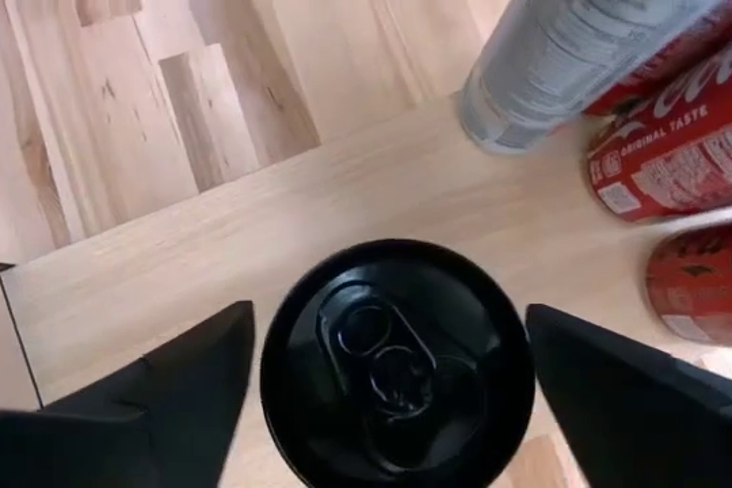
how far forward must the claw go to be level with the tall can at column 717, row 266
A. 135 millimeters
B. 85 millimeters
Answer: B.
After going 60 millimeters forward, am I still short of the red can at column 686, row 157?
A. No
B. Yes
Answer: B.
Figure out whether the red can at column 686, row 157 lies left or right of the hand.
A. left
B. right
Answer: B.
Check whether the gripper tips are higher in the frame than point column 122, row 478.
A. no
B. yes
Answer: B.
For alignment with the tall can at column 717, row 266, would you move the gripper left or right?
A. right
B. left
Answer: A.
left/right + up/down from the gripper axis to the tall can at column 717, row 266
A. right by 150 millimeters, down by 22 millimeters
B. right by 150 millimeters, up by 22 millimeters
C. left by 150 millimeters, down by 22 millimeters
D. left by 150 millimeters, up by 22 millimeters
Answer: A.
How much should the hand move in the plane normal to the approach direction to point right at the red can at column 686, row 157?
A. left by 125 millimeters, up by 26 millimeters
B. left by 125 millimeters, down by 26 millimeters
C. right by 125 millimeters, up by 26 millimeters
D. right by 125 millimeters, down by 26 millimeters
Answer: C.
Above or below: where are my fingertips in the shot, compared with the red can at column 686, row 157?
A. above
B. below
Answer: B.
